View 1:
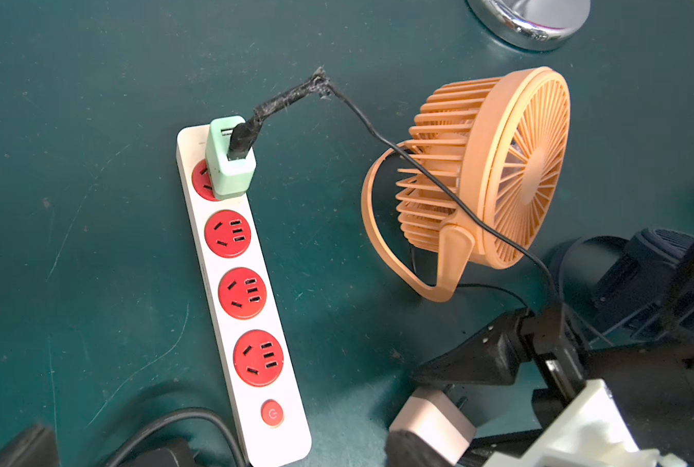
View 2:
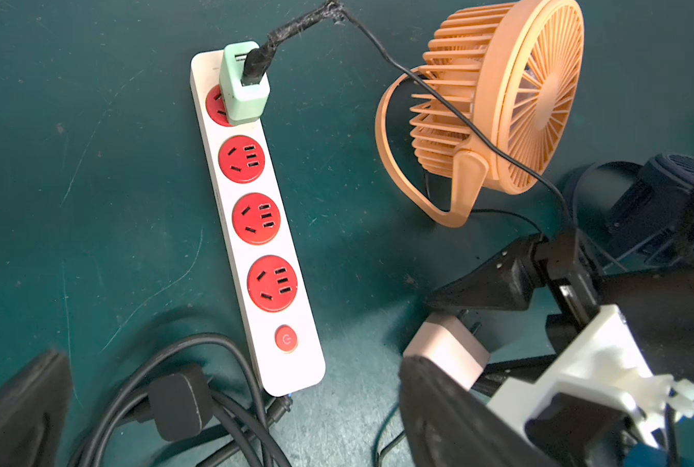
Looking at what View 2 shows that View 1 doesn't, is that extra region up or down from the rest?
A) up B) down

B

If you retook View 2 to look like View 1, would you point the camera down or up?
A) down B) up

B

